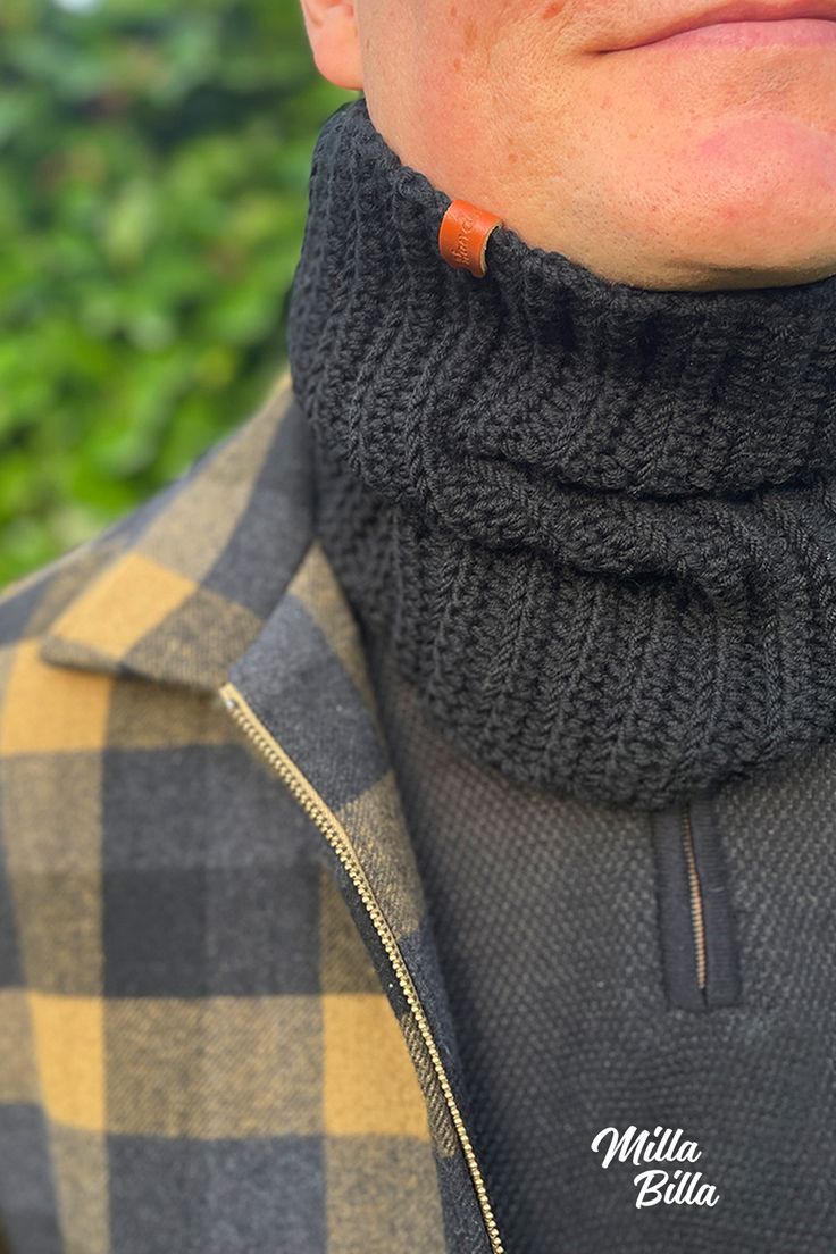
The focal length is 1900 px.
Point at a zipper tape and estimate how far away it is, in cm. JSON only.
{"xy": [694, 908], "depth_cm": 39.2}
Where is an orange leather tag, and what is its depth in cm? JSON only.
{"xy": [467, 236], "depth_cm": 37.3}
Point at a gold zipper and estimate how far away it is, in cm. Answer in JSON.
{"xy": [694, 900], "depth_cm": 39.2}
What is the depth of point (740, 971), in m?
0.39
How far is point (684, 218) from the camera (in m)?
0.35
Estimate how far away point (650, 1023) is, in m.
0.39
